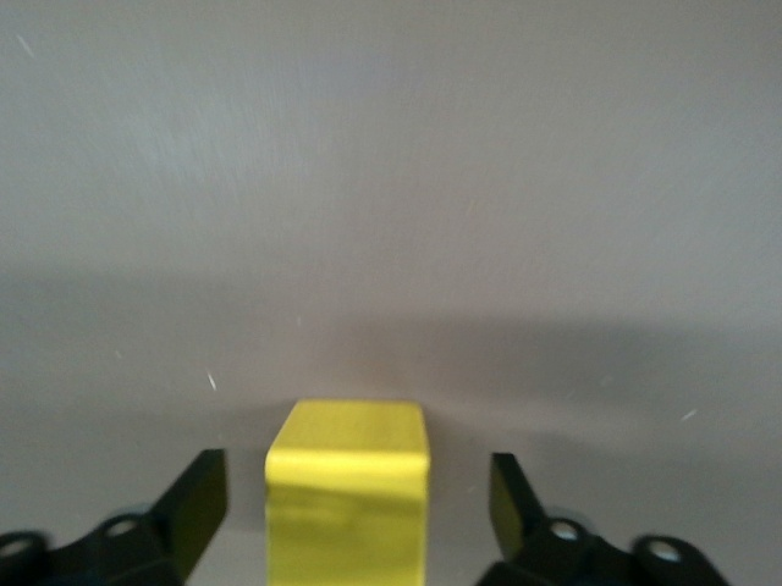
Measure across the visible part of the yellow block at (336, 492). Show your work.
Real size: about 4.7 cm
Opposite edges: (266, 492), (427, 492)
Size in the image = 427 - 266 = 161 px
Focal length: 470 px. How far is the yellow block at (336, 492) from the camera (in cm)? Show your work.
Depth = focal length * real size / size in the image = 470 * 4.7 / 161 = 13.7 cm
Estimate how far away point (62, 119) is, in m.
0.180
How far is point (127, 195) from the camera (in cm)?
18.3
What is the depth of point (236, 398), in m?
0.192
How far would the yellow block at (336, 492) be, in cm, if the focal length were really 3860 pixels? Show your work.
Depth = focal length * real size / size in the image = 3860 * 4.7 / 161 = 112.7 cm
